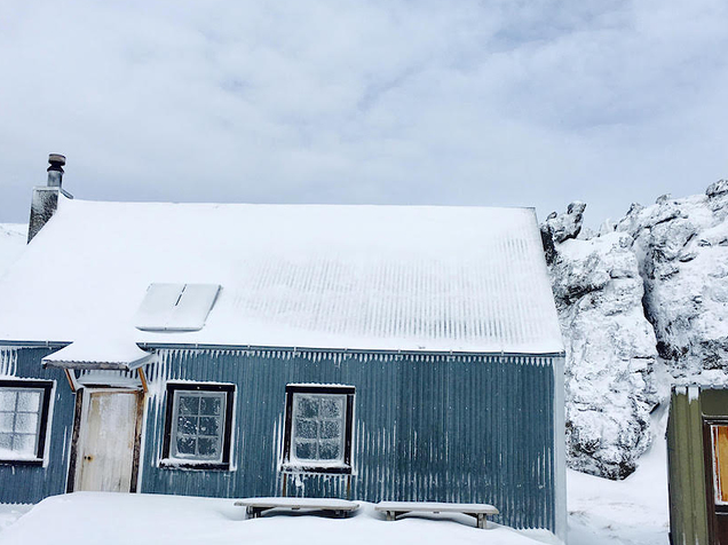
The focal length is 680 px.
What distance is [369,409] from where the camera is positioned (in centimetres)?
1268

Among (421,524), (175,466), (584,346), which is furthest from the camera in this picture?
(584,346)

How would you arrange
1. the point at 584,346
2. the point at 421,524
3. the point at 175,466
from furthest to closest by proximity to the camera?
the point at 584,346, the point at 175,466, the point at 421,524

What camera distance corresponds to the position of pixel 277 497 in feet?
40.9

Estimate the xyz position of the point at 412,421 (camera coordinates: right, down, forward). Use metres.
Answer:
(0.91, 2.79, 12.57)

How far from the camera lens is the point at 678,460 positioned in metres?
10.8

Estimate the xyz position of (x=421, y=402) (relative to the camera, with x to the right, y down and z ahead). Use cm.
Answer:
(109, 244, 1262)

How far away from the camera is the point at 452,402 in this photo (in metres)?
12.6

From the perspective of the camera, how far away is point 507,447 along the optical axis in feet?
40.3

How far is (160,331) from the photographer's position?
13397 mm

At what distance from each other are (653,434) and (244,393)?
14.9m

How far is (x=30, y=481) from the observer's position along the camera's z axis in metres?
13.1

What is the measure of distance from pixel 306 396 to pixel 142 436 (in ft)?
10.6

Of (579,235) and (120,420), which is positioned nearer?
(120,420)

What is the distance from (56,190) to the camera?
17108mm

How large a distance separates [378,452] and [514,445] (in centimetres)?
251

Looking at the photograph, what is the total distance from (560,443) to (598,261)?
13721 mm

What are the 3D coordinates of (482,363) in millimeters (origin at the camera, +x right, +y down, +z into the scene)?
(2228, 1712, 12640)

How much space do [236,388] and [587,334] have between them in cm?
1475

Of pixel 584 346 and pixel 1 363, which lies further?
pixel 584 346

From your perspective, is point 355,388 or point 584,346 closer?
point 355,388

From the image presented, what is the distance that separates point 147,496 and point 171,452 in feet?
2.95

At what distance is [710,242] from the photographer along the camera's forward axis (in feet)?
78.6
